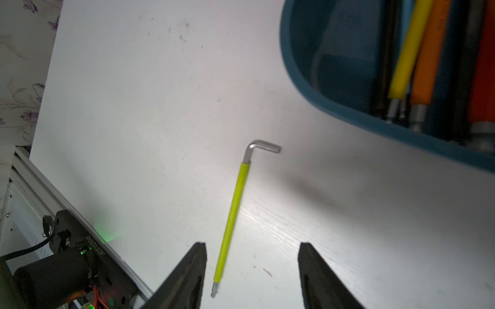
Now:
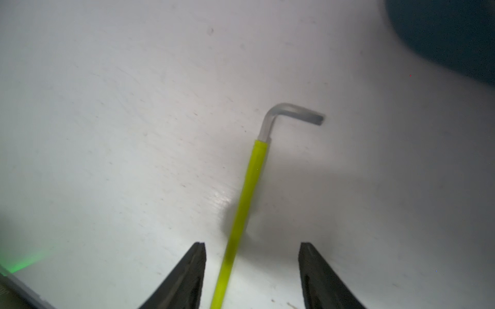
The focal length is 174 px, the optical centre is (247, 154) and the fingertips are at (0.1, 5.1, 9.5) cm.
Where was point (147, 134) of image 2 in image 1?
[184, 158]
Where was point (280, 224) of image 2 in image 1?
[259, 214]
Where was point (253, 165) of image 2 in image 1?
[240, 177]
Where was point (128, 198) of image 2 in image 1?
[172, 196]
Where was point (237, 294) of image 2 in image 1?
[233, 261]
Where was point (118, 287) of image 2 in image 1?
[164, 253]
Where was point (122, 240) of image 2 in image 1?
[167, 223]
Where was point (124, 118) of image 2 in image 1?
[171, 149]
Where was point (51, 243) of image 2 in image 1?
[129, 223]
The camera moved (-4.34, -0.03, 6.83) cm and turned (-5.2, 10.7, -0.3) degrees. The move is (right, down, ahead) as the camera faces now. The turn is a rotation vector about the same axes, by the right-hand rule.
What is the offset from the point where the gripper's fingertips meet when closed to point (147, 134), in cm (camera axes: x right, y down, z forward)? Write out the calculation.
In image 1: (184, 158)
Lens distortion: small
With the camera's turn undone = (184, 158) rotated by (5.2, -10.7, 0.3) degrees = (144, 141)
Disparity in y = 141 - 134 = 7 px, too small to triangulate
Depth ≈ 11.9 cm
Right of the camera ≈ -6.8 cm
Down from the camera ≈ -1.2 cm
Offset = (right, down, depth) - fingertips = (-6.8, -1.2, 11.9) - (0.1, 5.1, 9.5) = (-6.9, -6.3, 2.4) cm
Between the fingers? no
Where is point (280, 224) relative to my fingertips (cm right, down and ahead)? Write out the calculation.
In image 1: (259, 214)
Lens distortion: small
With the camera's turn undone = (259, 214) rotated by (5.2, -10.7, 0.3) degrees = (226, 197)
Disparity in x = 226 - 280 = -54 px
Pixels from centre = 226 - 247 = -21 px
Depth = (focal length * move right - pixels from centre * move ahead) / disparity = (174 * (-4.34) - (-21) * 6.83) / (-54) = (-755.16 - (-143.43)) / (-54) = -611.73 / (-54) = 11.3 cm
Right of the camera ≈ 2.2 cm
Down from the camera ≈ 4.3 cm
Offset = (right, down, depth) - fingertips = (2.2, 4.3, 11.3) - (0.1, 5.1, 9.5) = (2.1, -0.8, 1.8) cm
Between the fingers? no
